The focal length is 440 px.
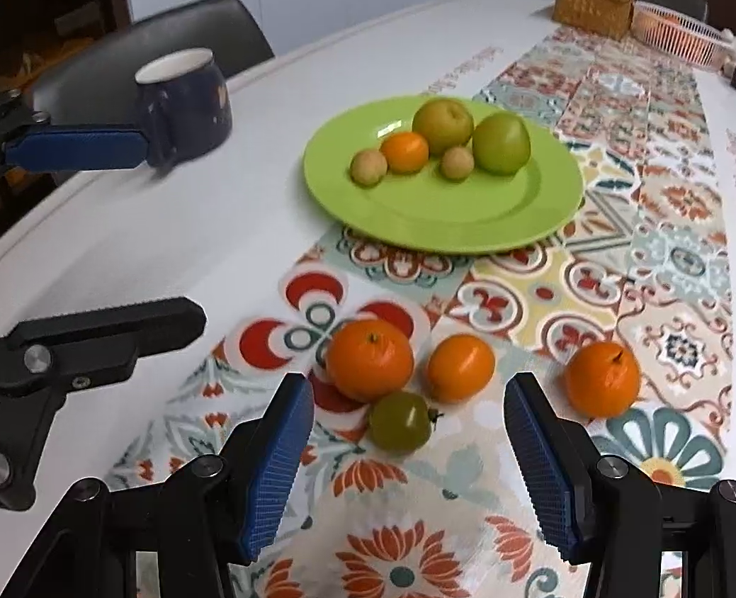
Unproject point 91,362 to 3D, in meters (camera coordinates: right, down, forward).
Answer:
(-0.067, 0.016, 0.090)

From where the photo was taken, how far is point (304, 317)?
0.252 meters

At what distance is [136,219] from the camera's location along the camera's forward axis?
1.048 feet

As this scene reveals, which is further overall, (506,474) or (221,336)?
(221,336)

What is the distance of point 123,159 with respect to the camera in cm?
14.6

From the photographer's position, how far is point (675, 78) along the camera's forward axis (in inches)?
21.40

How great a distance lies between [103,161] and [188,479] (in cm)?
12.7

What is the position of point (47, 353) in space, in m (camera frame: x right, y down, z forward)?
(-0.076, 0.014, 0.082)

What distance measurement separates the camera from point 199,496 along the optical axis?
0.072 metres

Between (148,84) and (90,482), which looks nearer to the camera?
(90,482)

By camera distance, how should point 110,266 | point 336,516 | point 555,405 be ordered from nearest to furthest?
point 336,516 < point 555,405 < point 110,266

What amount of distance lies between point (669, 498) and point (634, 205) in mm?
317

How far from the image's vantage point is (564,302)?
0.250 m

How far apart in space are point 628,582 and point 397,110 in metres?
0.397

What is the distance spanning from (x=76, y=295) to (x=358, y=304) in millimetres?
209

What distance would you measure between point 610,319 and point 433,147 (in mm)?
185

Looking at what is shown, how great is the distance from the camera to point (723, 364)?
8.22 inches

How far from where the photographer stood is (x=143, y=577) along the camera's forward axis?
0.155m

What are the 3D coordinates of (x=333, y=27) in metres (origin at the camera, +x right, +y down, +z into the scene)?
(-0.134, -0.891, 1.244)

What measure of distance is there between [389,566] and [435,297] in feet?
0.503

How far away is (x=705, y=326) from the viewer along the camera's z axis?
0.228 m

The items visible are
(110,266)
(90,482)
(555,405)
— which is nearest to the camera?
(90,482)

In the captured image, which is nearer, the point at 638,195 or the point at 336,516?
the point at 336,516
